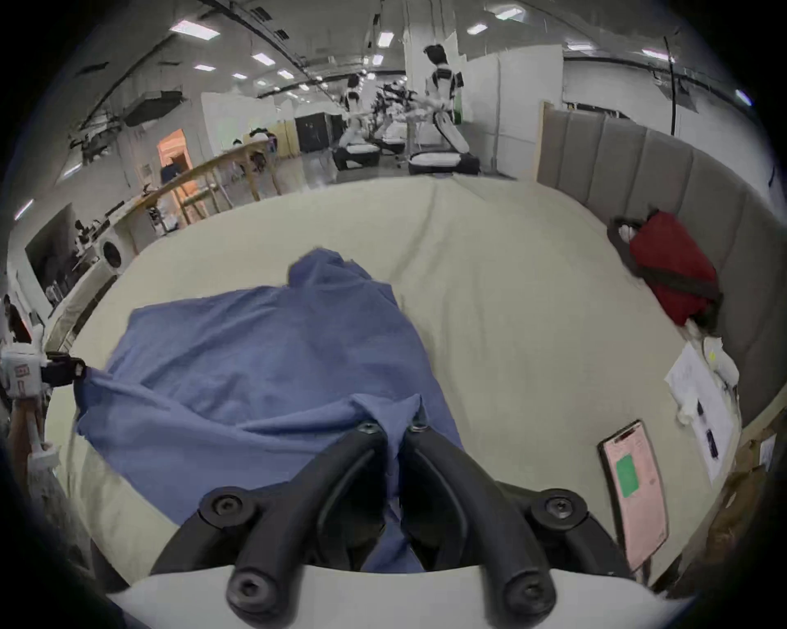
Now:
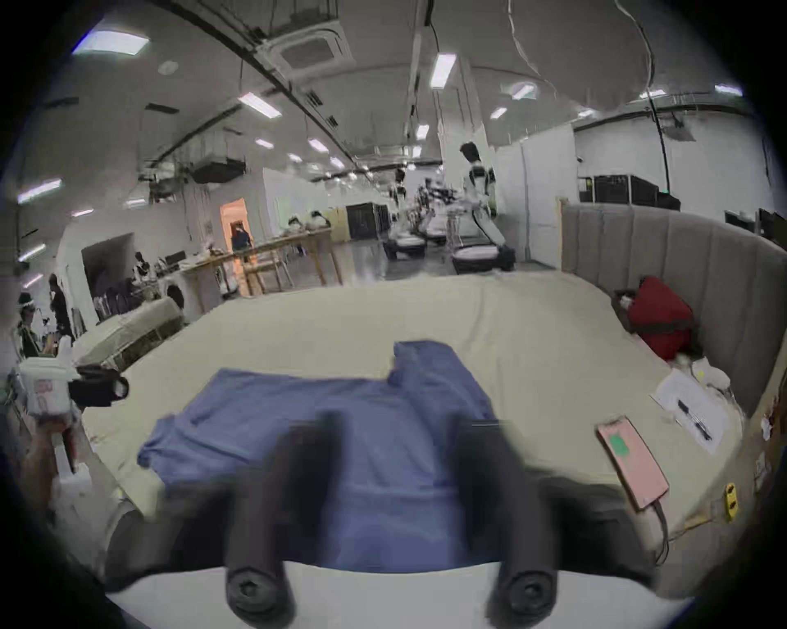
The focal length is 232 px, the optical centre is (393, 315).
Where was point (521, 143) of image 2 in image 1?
[498, 55]
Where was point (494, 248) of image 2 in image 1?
[456, 155]
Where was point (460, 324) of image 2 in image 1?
[392, 237]
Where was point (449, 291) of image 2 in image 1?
[388, 194]
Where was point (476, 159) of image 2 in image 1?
[442, 61]
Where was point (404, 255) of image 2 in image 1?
[355, 164]
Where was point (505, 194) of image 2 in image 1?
[473, 103]
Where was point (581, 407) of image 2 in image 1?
[582, 404]
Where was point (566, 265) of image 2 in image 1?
[543, 178]
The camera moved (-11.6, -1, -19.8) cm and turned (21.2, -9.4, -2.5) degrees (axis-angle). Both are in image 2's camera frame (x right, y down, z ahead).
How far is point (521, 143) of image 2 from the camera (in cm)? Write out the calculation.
In image 1: (498, 55)
Lens distortion: too large to triangulate
Depth by eye ~ 229.7 cm
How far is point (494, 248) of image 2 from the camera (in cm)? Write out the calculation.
In image 1: (456, 155)
Lens distortion: too large to triangulate
Depth by eye ~ 229.8 cm
